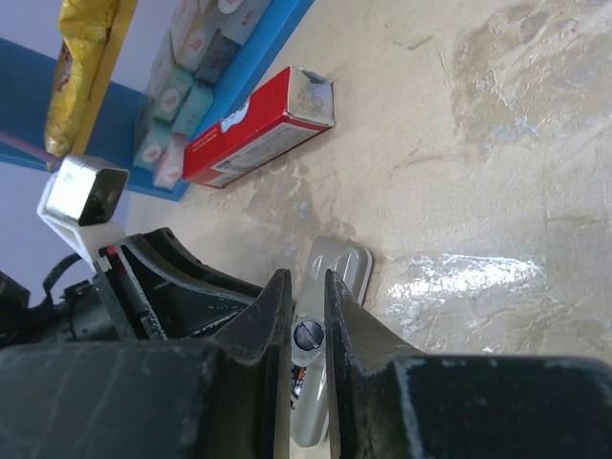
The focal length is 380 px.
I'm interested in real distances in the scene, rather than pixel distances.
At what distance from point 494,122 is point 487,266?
0.073 metres

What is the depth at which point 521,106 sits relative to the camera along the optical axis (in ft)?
0.591

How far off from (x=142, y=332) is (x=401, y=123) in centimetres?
21.4

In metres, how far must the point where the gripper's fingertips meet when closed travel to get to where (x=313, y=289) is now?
0.094

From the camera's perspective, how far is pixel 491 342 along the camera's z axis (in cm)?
17.2

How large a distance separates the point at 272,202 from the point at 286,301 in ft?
0.778

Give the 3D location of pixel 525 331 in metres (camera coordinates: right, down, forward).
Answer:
(0.092, 0.042, 0.162)

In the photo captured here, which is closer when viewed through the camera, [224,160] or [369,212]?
[369,212]

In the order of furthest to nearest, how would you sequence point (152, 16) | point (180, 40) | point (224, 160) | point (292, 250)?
point (152, 16)
point (180, 40)
point (224, 160)
point (292, 250)

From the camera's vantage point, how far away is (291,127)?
0.278 metres

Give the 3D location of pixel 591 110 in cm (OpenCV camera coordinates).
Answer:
(11.7, -5.3, 15.7)

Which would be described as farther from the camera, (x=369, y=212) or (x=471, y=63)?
(x=369, y=212)

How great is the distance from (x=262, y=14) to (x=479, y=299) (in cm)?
36.3

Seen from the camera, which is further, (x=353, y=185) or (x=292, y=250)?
(x=292, y=250)

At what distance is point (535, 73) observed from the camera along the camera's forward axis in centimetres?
17.7

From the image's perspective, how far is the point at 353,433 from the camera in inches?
2.47

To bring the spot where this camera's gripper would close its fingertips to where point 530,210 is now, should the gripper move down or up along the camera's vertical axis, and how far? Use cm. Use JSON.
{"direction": "up", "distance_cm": 2.9}

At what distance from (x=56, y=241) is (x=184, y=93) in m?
0.444

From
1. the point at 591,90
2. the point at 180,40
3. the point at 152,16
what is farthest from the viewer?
the point at 152,16

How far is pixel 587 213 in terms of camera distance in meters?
0.152

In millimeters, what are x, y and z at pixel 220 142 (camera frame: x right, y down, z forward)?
(-84, -83, 337)

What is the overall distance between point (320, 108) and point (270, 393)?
0.253 metres

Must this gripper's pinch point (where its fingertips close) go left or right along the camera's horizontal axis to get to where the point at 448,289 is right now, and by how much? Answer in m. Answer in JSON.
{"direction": "right", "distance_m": 0.071}

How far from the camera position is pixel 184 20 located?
42.7cm

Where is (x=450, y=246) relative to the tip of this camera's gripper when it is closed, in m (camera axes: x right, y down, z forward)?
(0.073, -0.012, 0.047)

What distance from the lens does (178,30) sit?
1.440ft

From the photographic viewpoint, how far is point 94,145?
0.481 m
